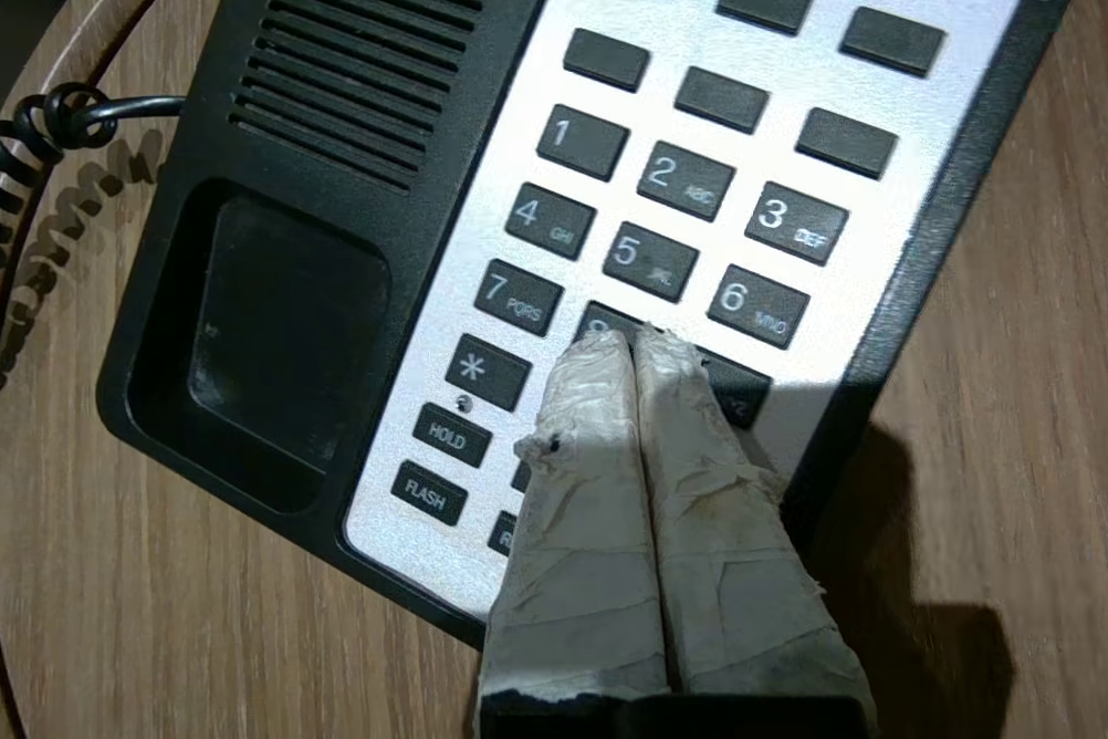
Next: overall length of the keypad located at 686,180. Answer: 1.4 centimeters.
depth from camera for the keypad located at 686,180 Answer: 11.8 centimeters.
